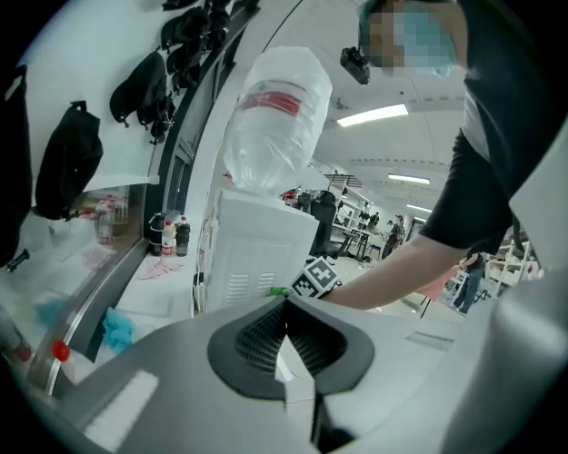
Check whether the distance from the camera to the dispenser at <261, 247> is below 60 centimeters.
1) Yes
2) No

1) Yes

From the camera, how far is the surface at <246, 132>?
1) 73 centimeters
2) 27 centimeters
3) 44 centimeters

2) 27 centimeters

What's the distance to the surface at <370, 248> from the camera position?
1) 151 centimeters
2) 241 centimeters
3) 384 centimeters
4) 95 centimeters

3) 384 centimeters

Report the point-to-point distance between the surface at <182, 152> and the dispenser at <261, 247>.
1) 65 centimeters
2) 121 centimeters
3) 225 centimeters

2) 121 centimeters

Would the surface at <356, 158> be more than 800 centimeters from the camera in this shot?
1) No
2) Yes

1) No

